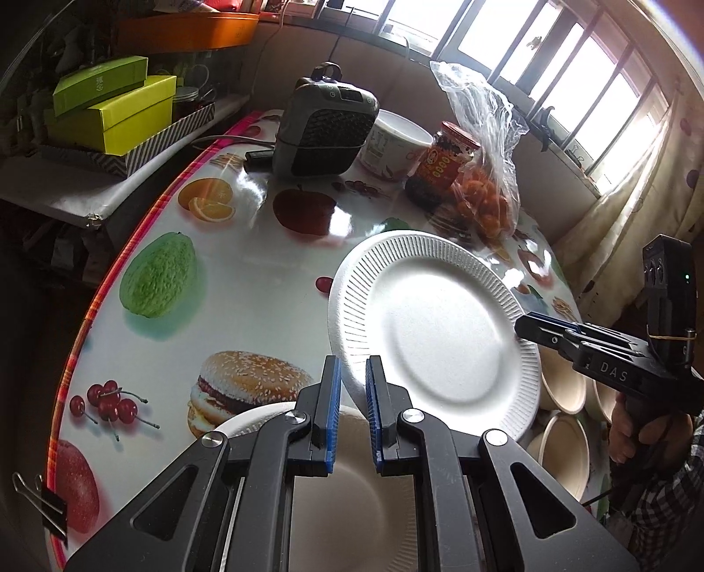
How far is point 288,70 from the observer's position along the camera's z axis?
43.6 centimetres

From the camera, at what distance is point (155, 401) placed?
145 mm

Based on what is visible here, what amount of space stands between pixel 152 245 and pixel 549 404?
434mm

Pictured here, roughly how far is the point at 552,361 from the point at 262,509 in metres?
0.39

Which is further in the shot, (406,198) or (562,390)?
(406,198)

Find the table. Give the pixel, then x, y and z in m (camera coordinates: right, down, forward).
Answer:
(247,273), at (-0.092, -0.019, 0.228)

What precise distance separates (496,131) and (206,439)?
53.6cm

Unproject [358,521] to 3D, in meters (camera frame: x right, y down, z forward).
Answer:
(0.006, 0.164, 0.145)

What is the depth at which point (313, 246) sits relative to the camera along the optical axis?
0.27 m

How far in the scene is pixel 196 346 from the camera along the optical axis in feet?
0.59

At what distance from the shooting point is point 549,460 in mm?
213

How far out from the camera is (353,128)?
0.28 m

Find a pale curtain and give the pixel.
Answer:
(625, 211)

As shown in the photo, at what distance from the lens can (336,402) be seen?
0.293 feet

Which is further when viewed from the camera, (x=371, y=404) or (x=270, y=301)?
(x=270, y=301)

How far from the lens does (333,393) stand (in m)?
0.09

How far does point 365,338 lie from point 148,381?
16.0 cm

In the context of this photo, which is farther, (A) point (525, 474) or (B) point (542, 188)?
(B) point (542, 188)

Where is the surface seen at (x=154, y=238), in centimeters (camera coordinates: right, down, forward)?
(-19.1, -5.5, 21.0)
